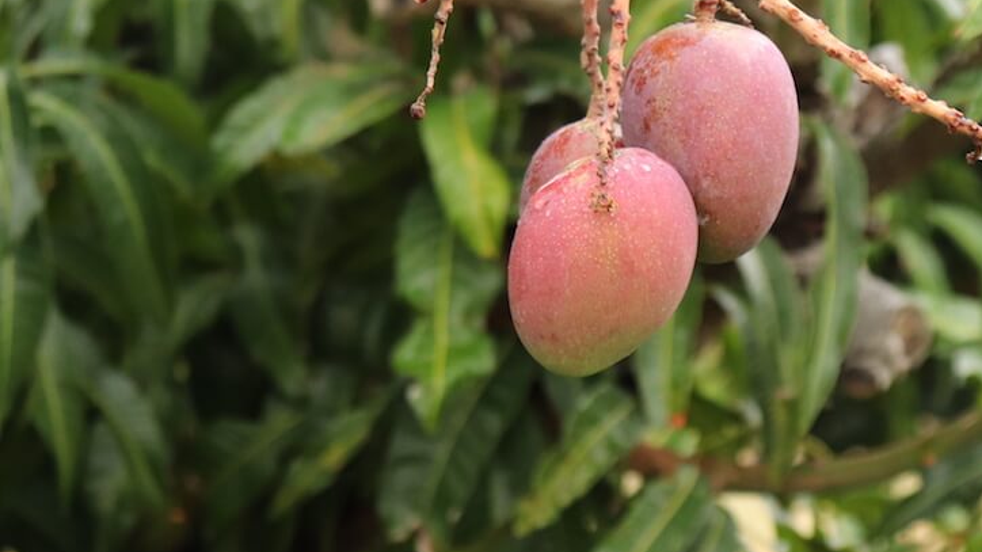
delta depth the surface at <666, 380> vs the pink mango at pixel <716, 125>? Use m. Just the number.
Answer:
0.76
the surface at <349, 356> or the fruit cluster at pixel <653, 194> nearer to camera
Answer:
fruit cluster at pixel <653, 194>
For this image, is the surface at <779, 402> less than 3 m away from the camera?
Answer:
Yes.
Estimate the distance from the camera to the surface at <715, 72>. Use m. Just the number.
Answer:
0.86
